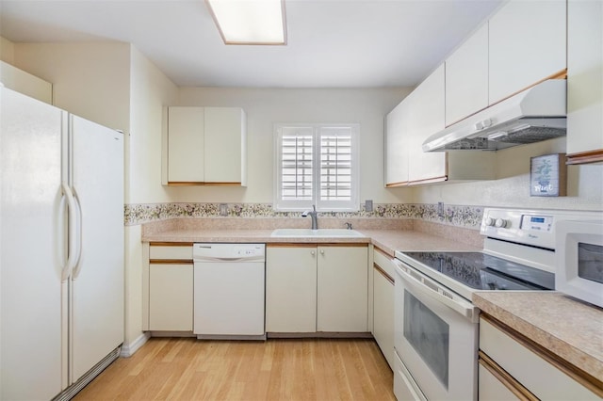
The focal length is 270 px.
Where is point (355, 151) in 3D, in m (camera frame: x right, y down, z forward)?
(0.58, -0.53, 2.91)

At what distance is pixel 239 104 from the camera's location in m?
2.90

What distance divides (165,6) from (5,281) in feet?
5.59

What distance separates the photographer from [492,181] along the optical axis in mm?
1760

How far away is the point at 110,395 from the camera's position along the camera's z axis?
1684mm

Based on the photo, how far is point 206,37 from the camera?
1983 mm

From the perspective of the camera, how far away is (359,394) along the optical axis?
170cm

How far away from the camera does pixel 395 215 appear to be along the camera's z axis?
2887mm

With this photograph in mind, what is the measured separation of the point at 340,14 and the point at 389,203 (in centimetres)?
182

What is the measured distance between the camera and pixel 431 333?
1274mm

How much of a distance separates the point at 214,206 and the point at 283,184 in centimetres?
76

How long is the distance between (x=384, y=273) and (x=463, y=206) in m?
0.79

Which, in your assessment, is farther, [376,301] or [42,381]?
[376,301]

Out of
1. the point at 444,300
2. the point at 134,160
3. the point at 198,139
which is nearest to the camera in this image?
the point at 444,300

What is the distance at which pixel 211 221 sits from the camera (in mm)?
2885

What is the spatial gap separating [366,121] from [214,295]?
2.24m

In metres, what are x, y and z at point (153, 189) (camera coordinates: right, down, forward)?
(-1.34, -0.10, 2.47)

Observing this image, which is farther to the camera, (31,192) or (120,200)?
(120,200)

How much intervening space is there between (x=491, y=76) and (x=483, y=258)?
918 mm

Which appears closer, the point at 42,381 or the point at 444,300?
the point at 444,300

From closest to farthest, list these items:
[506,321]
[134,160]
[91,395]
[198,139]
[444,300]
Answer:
1. [506,321]
2. [444,300]
3. [91,395]
4. [134,160]
5. [198,139]

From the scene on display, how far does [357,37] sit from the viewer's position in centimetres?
196

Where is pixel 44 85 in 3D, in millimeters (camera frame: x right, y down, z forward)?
(-1932, -869, 2061)
